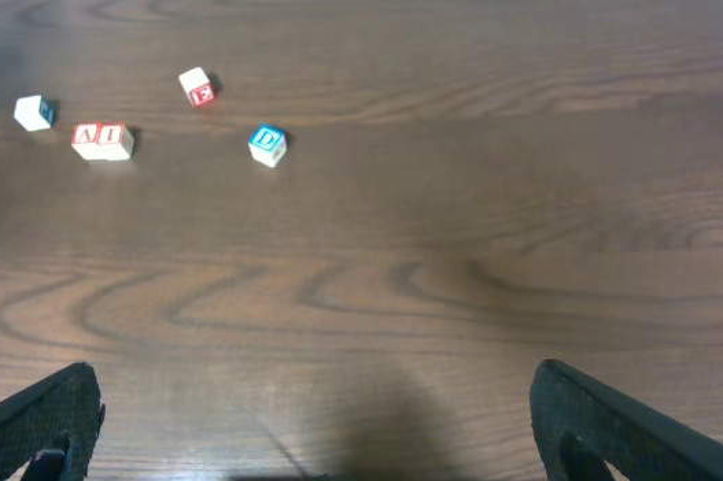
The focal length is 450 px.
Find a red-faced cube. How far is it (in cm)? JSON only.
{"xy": [192, 78], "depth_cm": 54.1}
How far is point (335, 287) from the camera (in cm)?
44.7
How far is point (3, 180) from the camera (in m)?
0.536
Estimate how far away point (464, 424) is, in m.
0.386
